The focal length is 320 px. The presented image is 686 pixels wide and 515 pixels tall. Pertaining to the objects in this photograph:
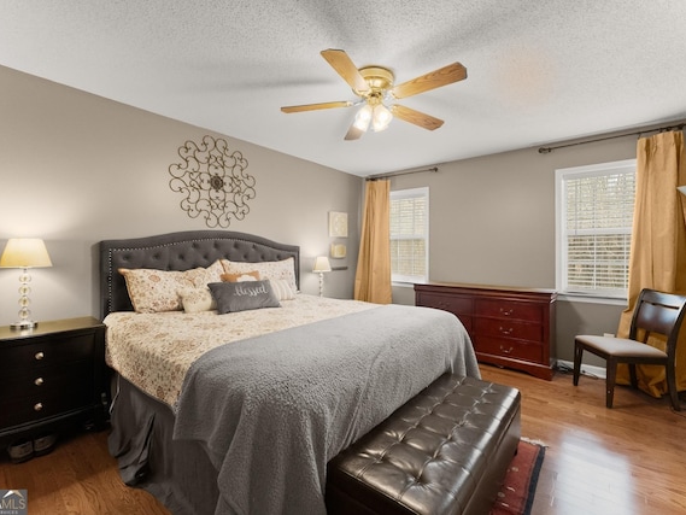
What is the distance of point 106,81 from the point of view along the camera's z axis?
7.60ft

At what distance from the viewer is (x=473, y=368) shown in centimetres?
247

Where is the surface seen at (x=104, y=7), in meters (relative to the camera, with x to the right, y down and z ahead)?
(-1.22, -1.28, 1.63)

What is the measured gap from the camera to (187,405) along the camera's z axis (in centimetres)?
138

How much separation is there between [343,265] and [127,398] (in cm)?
332

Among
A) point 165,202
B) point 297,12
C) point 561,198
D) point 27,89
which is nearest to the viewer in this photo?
point 297,12

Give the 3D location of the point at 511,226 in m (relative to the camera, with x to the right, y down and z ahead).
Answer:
(2.01, -0.37, 3.89)

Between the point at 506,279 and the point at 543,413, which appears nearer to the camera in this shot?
the point at 543,413

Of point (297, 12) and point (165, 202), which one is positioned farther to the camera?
point (165, 202)

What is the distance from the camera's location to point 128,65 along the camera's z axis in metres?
2.13

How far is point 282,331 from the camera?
76.4 inches

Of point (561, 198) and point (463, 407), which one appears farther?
point (561, 198)

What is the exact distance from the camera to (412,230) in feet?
15.9

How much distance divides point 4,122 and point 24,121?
108 millimetres

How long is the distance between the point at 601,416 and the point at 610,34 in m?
2.62

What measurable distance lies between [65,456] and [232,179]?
2.62 metres

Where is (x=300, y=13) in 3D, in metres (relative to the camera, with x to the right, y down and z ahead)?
(-0.22, -1.26, 1.67)

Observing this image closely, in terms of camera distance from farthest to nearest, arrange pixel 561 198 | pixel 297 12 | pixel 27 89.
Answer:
pixel 561 198, pixel 27 89, pixel 297 12

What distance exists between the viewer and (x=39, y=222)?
7.51ft

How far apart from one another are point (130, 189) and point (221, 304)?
1.31 meters

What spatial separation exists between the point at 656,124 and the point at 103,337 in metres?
4.97

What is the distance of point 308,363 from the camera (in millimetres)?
1370

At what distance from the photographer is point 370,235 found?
4963 millimetres
